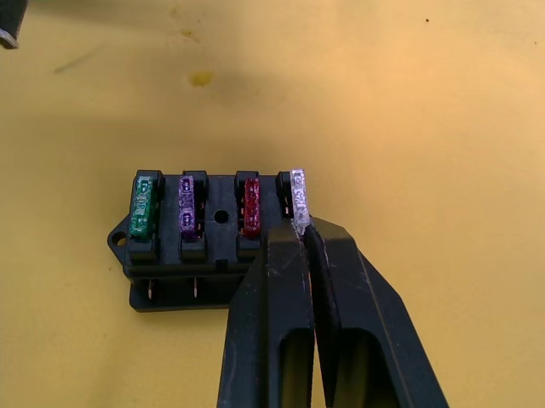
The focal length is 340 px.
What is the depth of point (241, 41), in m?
0.181
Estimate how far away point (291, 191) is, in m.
0.110
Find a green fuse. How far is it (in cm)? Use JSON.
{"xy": [140, 227], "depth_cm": 10.2}
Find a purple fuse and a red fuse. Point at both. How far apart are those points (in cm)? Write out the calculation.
Purple fuse: at (186, 186), depth ~ 10.9 cm
Red fuse: at (252, 223), depth ~ 10.8 cm
Offset in the image plane ~ 2.5 cm
Depth offset = 10.9 - 10.8 = 0.1 cm
Total distance = sqrt(offset in the image plane**2 + depth offset**2) = sqrt(2.5**2 + 0.1**2) = 2.5 cm
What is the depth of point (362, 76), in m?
0.183
